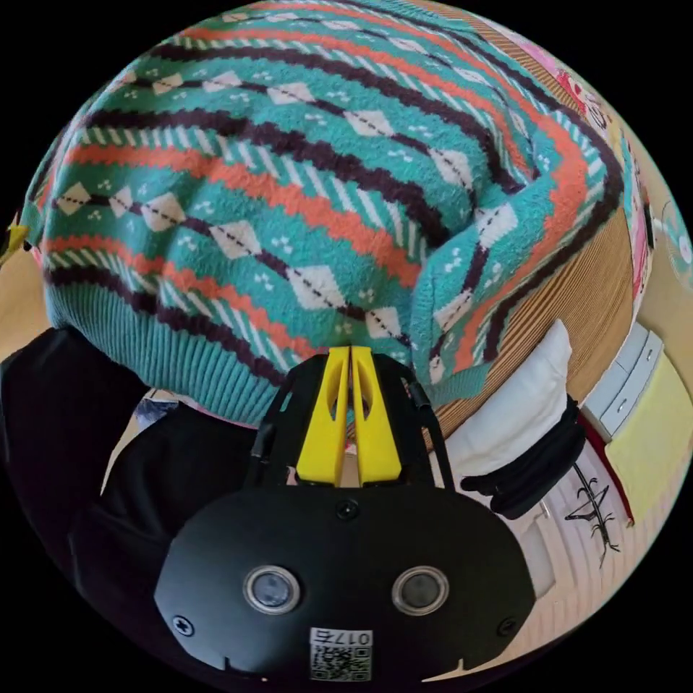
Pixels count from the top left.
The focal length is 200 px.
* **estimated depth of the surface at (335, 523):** 0.039m
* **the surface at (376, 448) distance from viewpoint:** 0.065m
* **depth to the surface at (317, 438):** 0.069m
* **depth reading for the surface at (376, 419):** 0.075m
